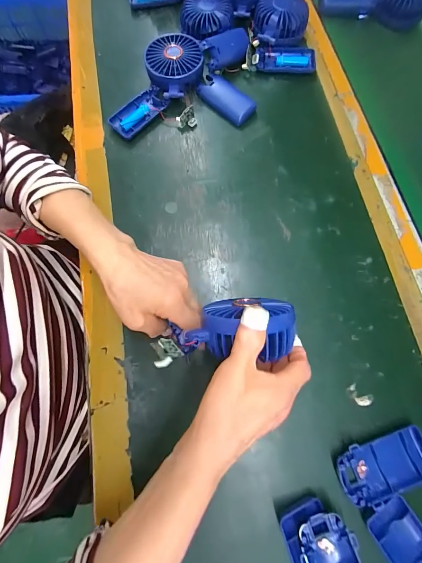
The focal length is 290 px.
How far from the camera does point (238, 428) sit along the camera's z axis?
8.94 inches

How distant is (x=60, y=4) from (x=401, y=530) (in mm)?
1571

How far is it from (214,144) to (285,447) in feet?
1.258

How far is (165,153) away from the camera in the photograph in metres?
0.378

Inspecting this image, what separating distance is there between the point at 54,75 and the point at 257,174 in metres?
1.124

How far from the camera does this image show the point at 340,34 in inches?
18.01

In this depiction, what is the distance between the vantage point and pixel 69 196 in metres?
0.294

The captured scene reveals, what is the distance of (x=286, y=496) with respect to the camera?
0.334 metres

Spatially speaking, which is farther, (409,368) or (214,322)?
(409,368)

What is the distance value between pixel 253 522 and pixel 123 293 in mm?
252

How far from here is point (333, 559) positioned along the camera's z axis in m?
0.308

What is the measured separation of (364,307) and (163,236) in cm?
26.3

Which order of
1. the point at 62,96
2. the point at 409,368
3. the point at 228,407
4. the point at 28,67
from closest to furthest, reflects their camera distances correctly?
the point at 228,407 → the point at 409,368 → the point at 62,96 → the point at 28,67

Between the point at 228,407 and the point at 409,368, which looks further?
the point at 409,368

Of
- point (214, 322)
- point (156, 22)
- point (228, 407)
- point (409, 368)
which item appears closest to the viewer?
point (228, 407)

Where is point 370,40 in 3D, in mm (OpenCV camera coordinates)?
(298, -450, 455)

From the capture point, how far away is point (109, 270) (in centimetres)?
26.5

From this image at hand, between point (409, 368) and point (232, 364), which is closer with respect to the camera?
point (232, 364)

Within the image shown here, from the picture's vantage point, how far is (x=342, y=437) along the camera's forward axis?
0.341m

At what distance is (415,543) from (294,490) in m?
0.113

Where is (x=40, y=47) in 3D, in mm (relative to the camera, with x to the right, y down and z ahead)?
(-726, -998, 1044)

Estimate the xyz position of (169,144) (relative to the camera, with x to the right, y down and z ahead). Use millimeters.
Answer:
(-61, -203, 384)

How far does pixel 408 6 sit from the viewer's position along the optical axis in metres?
0.414
